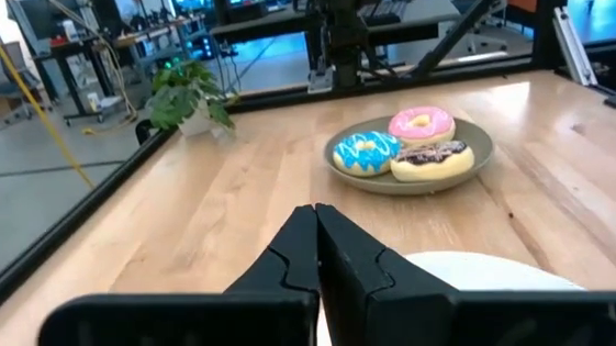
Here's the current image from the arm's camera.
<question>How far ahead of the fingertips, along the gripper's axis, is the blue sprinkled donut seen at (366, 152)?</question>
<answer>Approximately 11.9 inches.</answer>
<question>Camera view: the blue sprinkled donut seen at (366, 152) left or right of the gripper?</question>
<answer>Going by the photo, right.</answer>
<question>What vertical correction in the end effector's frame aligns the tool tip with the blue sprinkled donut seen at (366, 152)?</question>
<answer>The gripper should go 3.5 inches down.</answer>
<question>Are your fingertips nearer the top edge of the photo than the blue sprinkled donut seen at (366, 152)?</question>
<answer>No.</answer>
